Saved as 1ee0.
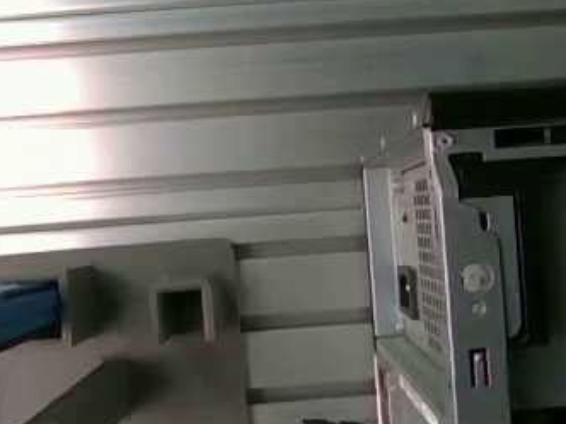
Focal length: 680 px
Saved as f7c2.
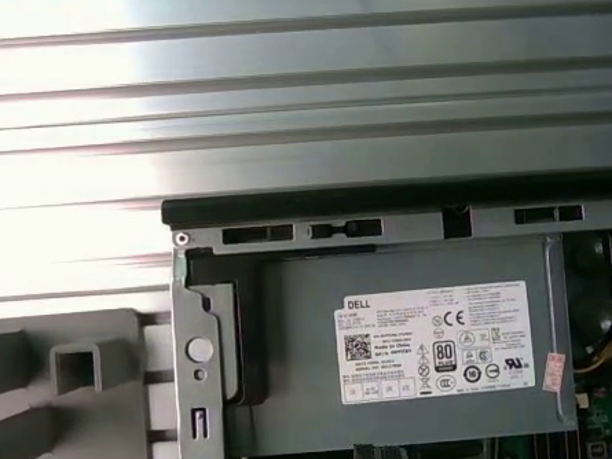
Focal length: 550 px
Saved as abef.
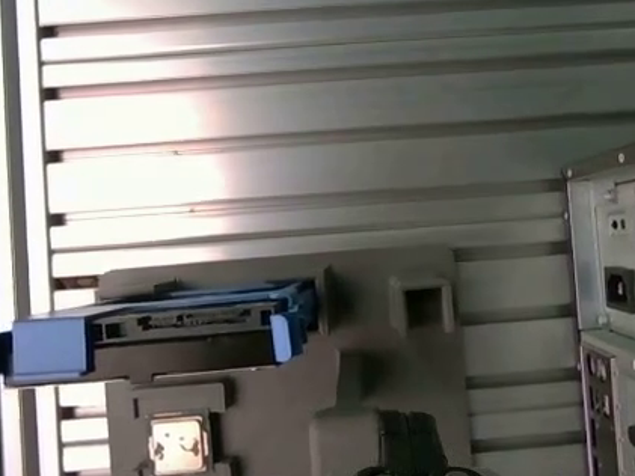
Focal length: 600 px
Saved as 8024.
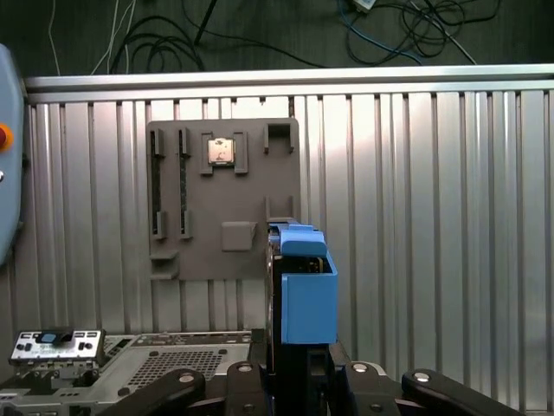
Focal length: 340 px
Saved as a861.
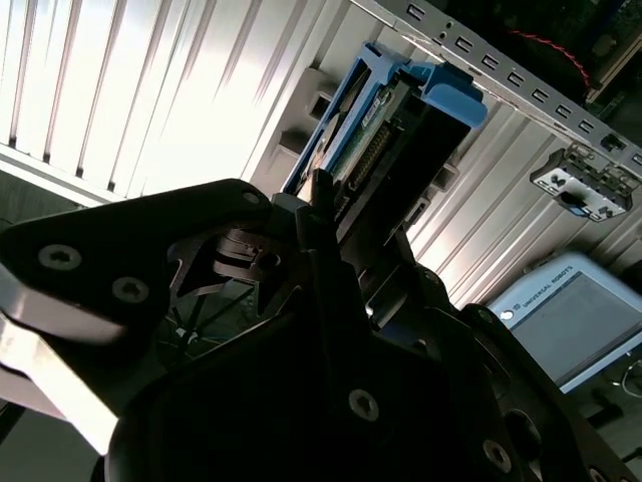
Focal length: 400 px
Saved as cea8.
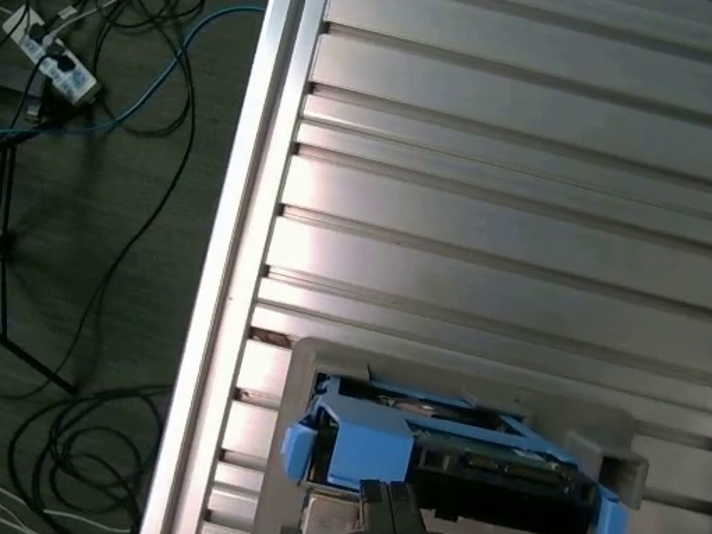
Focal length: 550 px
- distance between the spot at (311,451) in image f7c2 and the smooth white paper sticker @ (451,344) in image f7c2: 70 mm.
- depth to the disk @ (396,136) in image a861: 124 mm.
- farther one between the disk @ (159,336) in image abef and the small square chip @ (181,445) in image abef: The small square chip.
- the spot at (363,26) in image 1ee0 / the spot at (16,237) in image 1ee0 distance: 227 mm.
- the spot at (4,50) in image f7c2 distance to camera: 404 mm.
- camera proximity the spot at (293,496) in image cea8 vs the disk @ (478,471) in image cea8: The disk @ (478,471) in image cea8.
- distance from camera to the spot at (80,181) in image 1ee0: 376 mm.
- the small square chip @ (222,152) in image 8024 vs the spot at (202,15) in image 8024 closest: The small square chip @ (222,152) in image 8024.
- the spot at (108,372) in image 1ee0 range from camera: 347 mm.
